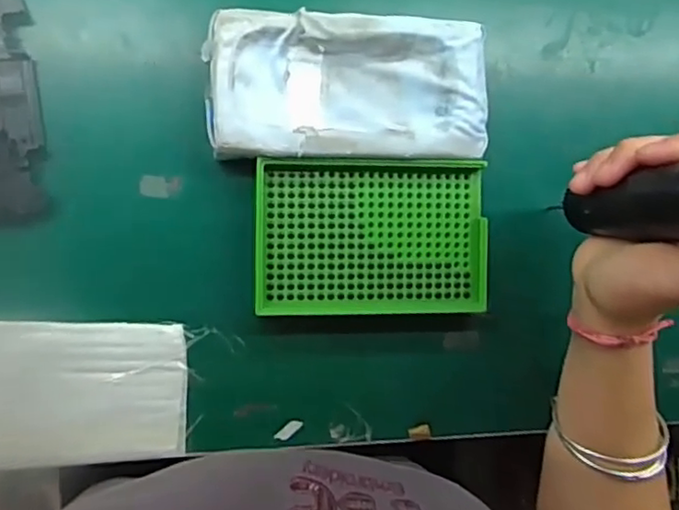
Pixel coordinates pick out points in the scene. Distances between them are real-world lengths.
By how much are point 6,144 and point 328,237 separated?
19.0 centimetres

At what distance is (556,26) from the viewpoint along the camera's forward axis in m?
0.40

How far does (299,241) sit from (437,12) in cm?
16.3

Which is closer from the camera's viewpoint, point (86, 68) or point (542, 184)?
point (86, 68)

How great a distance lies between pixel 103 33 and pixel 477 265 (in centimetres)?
26.3

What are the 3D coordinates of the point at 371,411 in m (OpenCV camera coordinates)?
(0.019, 0.096, 0.403)

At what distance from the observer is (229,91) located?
34.5 cm

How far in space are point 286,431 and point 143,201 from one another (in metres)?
0.16

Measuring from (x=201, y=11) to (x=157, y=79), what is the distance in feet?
0.16

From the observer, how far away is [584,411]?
377 millimetres

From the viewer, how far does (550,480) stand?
412 millimetres

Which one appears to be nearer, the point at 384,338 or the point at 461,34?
the point at 461,34

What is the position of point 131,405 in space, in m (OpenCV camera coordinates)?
(-0.123, 0.087, 0.375)

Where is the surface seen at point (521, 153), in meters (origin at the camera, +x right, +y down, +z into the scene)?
(0.117, -0.067, 0.408)

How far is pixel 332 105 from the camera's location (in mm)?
368

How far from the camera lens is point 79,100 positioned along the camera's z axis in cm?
35.9

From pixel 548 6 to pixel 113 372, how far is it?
35.1 cm

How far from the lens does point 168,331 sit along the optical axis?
1.226 ft

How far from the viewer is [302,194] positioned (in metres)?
0.37

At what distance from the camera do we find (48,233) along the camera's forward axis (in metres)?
0.36
